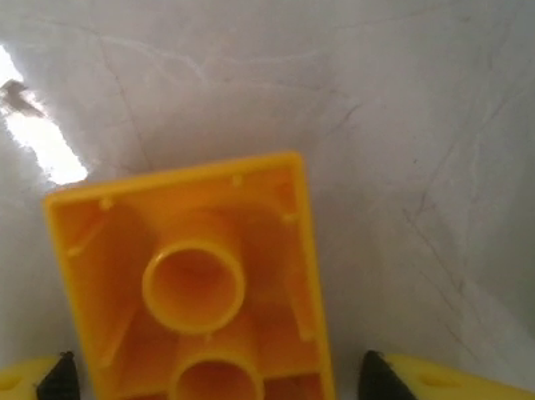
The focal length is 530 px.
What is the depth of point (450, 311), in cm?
8.8
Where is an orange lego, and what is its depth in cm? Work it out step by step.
Position in the image: (187, 263)
Endpoints: (87, 360), (325, 326)
Size in the image = √((325 - 87)² + (360 - 326)²) = 240 px
True size ≈ 3.2 cm
Depth = focal length × true size / size in the image = 530 × 3.2 / 240 = 7.1 cm
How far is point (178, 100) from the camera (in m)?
0.081
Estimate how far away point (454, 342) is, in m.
0.090
